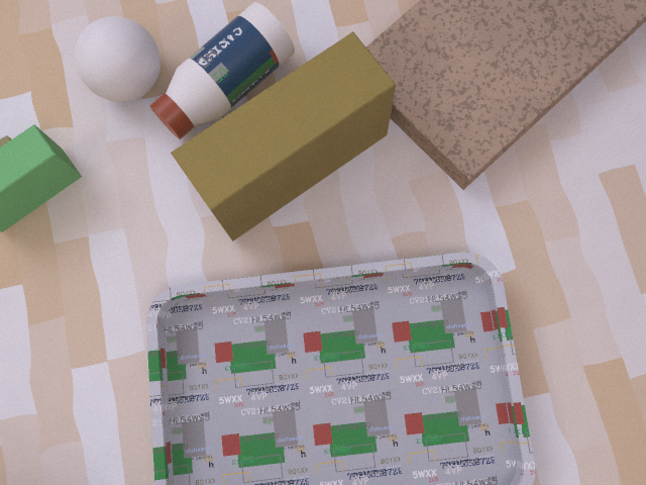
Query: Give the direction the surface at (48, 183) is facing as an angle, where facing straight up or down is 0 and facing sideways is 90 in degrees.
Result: 90°.
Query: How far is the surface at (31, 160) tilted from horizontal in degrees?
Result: 0°.
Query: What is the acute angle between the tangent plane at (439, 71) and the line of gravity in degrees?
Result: 90°.
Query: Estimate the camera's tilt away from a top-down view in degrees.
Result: 13°.
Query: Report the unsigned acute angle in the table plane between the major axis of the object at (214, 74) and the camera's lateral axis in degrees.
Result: 44°.
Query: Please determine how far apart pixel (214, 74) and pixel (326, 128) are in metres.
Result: 0.10m.
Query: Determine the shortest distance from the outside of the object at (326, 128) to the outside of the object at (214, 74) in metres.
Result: 0.03m.
